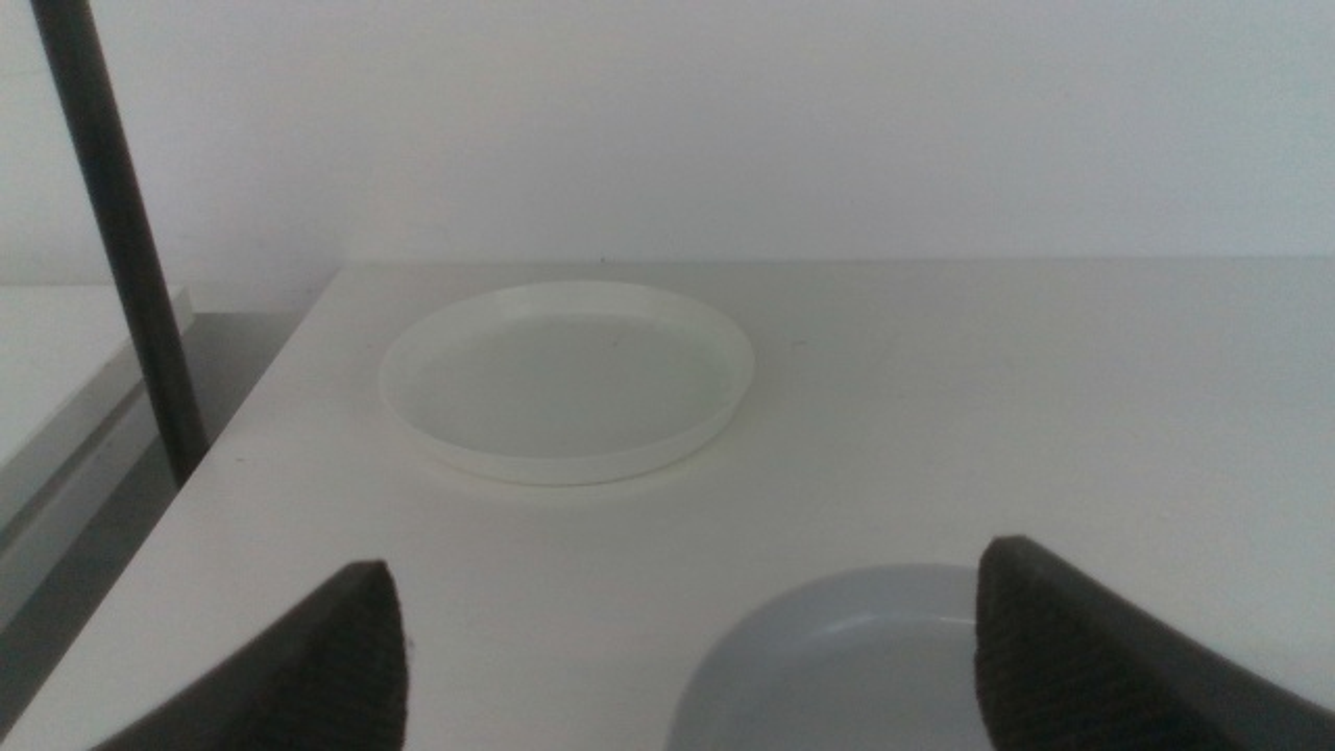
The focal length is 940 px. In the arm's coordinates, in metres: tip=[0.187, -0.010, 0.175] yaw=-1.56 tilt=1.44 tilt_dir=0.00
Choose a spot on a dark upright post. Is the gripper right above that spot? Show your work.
Dark upright post: pixel (124, 230)
Spot straight below the gripper: below the picture
Error right in the picture ≈ -0.234 m
Error up in the picture ≈ 0.302 m
Picture right, in the arm's axes = (cos(yaw), sin(yaw)) = (cos(-1.56), sin(-1.56)) = (0.011, -1.000)
Picture up, in the arm's axes = (-sin(yaw), cos(yaw)) = (1.000, 0.011)
Move = error right × picture right + error up × picture up = -0.234 × (0.011, -1.000) + 0.302 × (1.000, 0.011) = (0.299, 0.237) m
Target = tip + move = (0.187, -0.010) + (0.299, 0.237) = (0.486, 0.227) m
Length of the move = √(0.299² + 0.237²) = 0.382 m
Lined up (within 0.02 m)? 0.382 ≥ 0.02, so no
